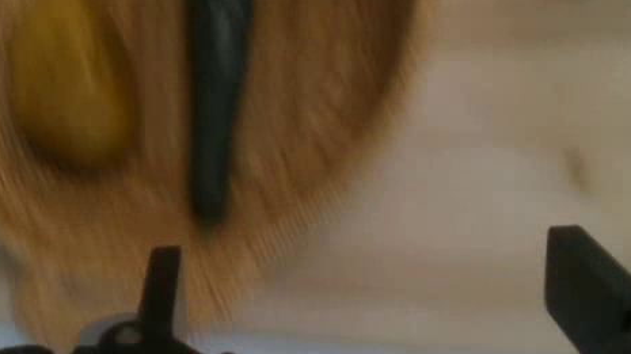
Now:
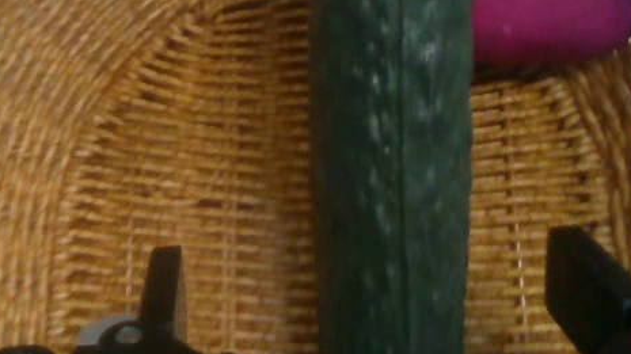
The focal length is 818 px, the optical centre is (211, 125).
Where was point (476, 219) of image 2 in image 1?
out of view
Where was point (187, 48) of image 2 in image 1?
out of view
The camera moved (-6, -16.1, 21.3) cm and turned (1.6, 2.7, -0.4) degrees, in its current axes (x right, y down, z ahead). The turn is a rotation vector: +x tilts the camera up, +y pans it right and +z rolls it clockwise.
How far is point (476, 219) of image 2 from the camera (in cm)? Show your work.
Match in image 1: out of view, so can't triangulate
Depth by eye ≈ 23.6 cm
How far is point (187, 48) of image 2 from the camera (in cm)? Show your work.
Match in image 1: out of view, so can't triangulate
Depth by eye ≈ 27.2 cm
